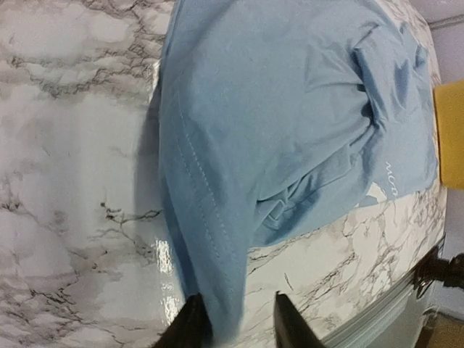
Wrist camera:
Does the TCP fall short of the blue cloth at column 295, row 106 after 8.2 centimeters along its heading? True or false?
True.
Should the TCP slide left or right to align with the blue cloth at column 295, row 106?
right
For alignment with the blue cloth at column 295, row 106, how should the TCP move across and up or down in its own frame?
Right by 5.4 centimeters, up by 5.7 centimeters.
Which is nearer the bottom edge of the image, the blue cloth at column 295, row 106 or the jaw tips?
The jaw tips.
